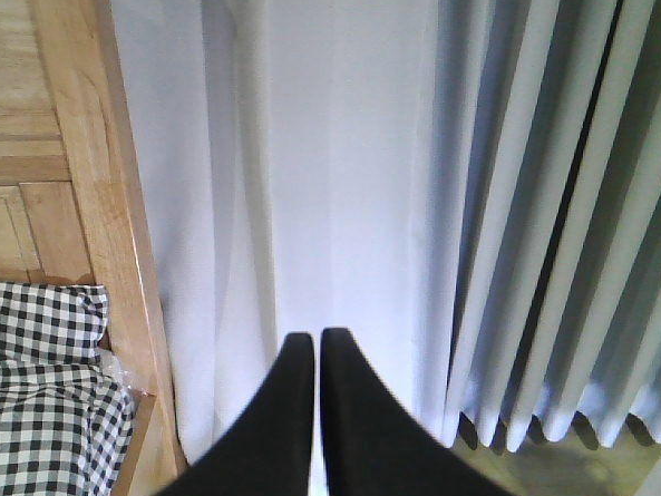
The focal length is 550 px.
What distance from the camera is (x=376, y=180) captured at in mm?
787

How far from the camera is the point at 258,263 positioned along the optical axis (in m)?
0.81

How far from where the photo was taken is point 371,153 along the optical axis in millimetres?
771

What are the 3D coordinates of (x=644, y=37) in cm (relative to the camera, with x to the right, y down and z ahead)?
(49.1, -33.0, 87.1)

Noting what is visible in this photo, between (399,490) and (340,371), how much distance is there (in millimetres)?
34

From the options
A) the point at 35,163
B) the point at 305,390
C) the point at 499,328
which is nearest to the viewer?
the point at 305,390

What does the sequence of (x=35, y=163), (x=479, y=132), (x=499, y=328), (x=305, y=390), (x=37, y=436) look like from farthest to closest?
(x=499, y=328) > (x=479, y=132) > (x=35, y=163) > (x=37, y=436) > (x=305, y=390)

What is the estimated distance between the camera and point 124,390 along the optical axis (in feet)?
2.44

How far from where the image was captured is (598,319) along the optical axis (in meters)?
1.08

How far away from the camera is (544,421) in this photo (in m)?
1.26

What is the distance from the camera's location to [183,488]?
0.07 meters

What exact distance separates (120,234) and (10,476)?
0.29 meters

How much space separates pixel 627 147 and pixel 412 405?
0.56 metres

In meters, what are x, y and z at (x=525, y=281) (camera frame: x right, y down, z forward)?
(0.353, 0.060, 1.017)

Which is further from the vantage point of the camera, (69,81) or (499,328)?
(499,328)

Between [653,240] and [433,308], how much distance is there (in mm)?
426

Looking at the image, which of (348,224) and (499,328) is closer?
(348,224)

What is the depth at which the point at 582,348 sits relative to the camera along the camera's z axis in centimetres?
111.8

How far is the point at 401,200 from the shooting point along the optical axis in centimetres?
79.9

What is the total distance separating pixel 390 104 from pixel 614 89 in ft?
1.14

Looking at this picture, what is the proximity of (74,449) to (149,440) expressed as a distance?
8.24 inches

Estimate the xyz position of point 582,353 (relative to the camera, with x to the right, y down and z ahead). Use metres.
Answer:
(0.501, 0.210, 1.128)

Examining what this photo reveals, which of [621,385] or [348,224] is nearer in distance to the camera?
[348,224]
